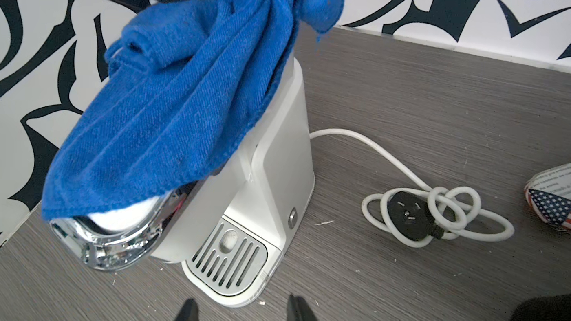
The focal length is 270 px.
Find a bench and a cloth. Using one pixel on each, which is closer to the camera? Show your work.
Bench: at (422, 287), depth ≈ 28.6 cm
Cloth: at (175, 108), depth ≈ 13.8 cm
Compare the depths: 13.8 < 28.6
Closer to the camera: cloth
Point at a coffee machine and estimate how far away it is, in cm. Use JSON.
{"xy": [277, 159], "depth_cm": 22.0}
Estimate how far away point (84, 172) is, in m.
0.13
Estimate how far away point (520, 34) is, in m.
0.40
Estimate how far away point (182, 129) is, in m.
0.13
